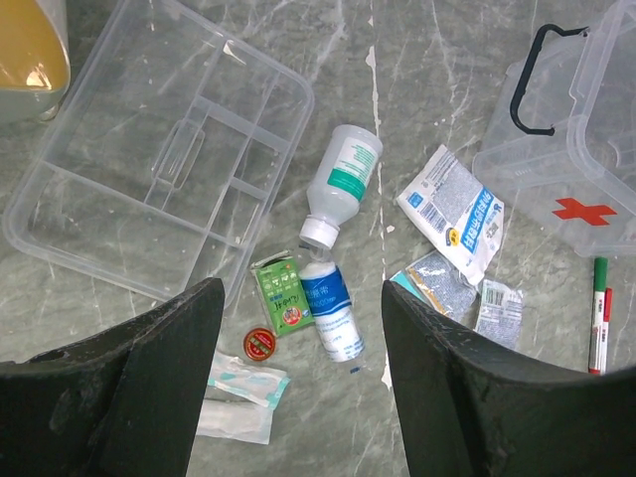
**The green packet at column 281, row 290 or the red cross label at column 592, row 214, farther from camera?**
The red cross label is the farther one.

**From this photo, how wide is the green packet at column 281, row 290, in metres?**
I'd estimate 0.032 metres.

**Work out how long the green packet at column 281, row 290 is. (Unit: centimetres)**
Approximately 6.1 centimetres.

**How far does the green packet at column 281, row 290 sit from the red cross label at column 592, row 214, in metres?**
Roughly 0.297 metres.

